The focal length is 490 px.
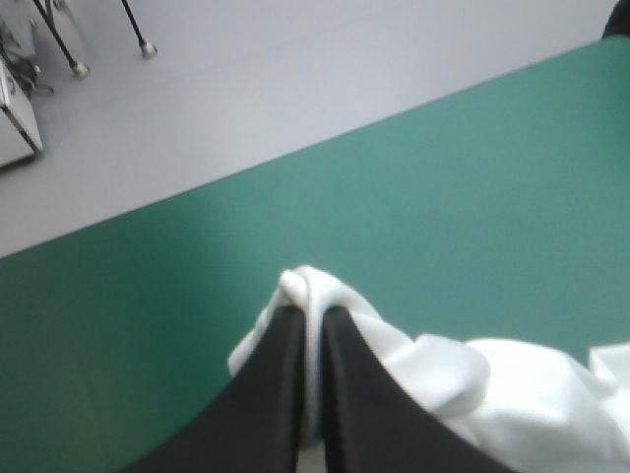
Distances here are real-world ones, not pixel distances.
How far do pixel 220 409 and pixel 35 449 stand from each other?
1.853ft

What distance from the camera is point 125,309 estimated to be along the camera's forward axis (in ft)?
2.024

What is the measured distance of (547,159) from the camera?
0.696 m

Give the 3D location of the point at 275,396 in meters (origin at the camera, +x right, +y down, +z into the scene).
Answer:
(-0.006, 0.029, 0.077)

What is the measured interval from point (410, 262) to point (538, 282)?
147 mm

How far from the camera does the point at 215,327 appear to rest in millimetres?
584

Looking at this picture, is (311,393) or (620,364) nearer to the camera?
(311,393)

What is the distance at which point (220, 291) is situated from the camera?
61.8cm

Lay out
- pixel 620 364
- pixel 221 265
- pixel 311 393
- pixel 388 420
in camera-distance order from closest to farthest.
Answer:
pixel 388 420 < pixel 311 393 < pixel 620 364 < pixel 221 265

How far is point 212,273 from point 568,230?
0.456 metres

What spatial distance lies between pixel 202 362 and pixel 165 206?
0.267 metres

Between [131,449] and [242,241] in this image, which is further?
[242,241]

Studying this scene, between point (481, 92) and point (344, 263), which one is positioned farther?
point (481, 92)

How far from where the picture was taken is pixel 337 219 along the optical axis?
67.2cm

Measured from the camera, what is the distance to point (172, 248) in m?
0.674

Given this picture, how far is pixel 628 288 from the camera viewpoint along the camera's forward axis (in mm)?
554

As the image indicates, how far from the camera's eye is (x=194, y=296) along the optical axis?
2.028ft

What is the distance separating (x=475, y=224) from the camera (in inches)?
25.13

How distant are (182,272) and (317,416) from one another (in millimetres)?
565

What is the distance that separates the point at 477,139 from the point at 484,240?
193 millimetres

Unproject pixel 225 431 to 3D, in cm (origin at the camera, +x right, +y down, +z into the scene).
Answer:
(-1.2, 3.0, 6.8)

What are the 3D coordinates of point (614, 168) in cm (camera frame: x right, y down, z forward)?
(41.3, -5.9, 67.0)

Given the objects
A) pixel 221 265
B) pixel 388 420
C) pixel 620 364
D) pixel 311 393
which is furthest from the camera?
pixel 221 265
